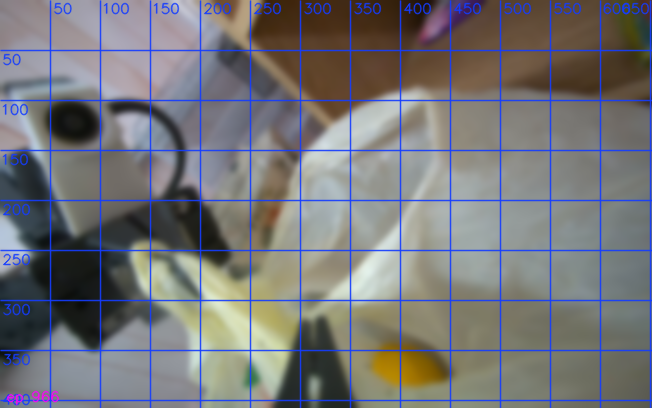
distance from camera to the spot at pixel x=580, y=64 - 113 mm.
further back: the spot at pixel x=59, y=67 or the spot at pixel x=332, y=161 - The spot at pixel x=59, y=67.
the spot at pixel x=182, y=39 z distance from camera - 606 mm.
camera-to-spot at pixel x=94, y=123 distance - 134 mm.
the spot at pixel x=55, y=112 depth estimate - 120 mm.
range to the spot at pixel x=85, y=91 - 127 mm.
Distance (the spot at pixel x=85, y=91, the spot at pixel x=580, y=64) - 260 mm.
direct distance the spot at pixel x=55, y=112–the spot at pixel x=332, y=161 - 148 mm.
